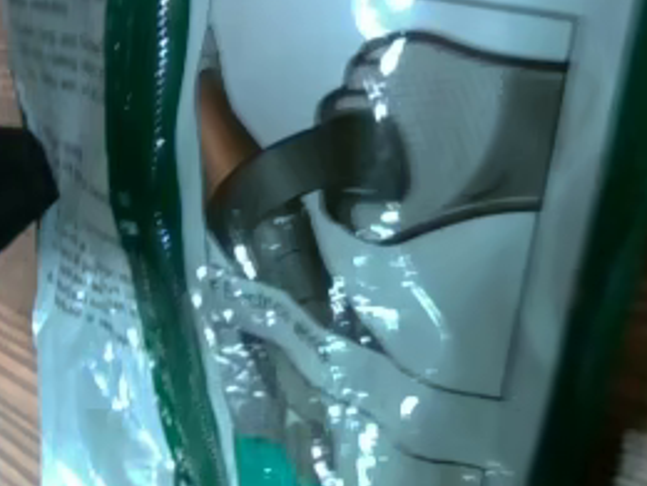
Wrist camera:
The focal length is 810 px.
1. Quick check: how far is the surface at (459, 474) from the surface at (247, 150)?
4.5 centimeters
2. Find the distance between the surface at (511, 390) and the camera.
8.2 centimeters
3. Estimate depth: the surface at (247, 150).
9.8 centimeters
4. please estimate depth for the surface at (496, 90)
7.3 centimeters
5. How far would I have to move to get from the surface at (496, 90) to the surface at (282, 148) in a straight line?
2.8 centimeters
